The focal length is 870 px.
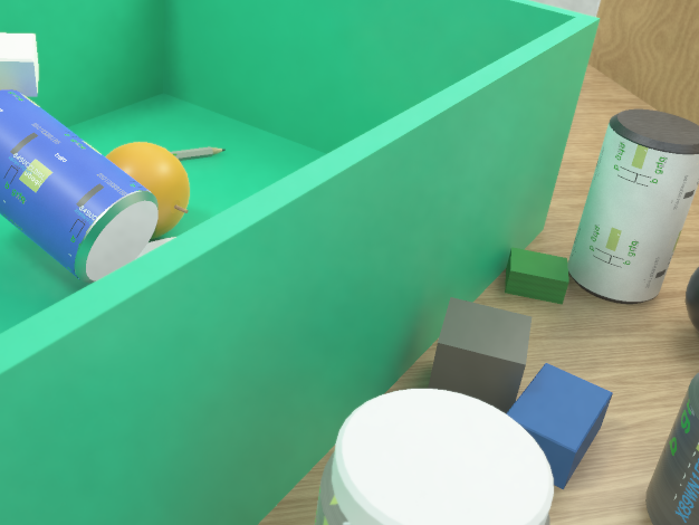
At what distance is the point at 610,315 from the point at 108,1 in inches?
18.82

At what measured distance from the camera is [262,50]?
751 millimetres

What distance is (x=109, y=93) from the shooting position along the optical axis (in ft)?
2.53

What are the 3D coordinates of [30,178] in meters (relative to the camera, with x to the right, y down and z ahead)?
(-0.182, -0.048, 0.492)

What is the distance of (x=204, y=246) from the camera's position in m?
0.28

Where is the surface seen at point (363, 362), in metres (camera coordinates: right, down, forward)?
(0.007, 0.051, 0.449)

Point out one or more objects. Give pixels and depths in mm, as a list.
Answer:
- cube (11,63): 525 mm
- block (481,353): 462 mm
- can (50,184): 489 mm
- jar (432,490): 277 mm

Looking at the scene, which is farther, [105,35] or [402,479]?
[105,35]

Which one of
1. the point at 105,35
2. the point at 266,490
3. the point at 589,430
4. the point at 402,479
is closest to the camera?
the point at 402,479

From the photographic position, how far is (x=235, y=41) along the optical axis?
2.505ft

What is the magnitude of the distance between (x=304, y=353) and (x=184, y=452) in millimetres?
79

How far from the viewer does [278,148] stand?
758 mm

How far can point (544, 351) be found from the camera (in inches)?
21.76

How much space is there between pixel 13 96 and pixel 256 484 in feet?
0.95

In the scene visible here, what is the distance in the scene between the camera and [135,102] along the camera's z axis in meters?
0.80

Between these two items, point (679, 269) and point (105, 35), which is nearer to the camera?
point (679, 269)

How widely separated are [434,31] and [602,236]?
7.93 inches

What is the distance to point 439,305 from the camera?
52.7 cm
